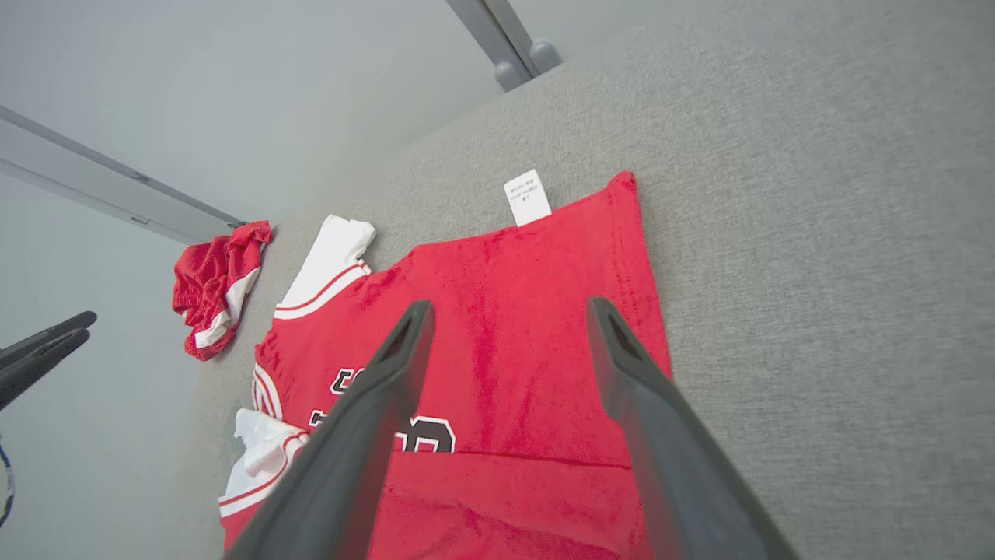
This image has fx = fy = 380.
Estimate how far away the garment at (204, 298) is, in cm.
57.3
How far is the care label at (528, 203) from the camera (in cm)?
26.7
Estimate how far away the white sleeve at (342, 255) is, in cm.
39.8
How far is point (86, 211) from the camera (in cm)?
91.9
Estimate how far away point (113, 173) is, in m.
0.983
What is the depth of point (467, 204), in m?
0.334
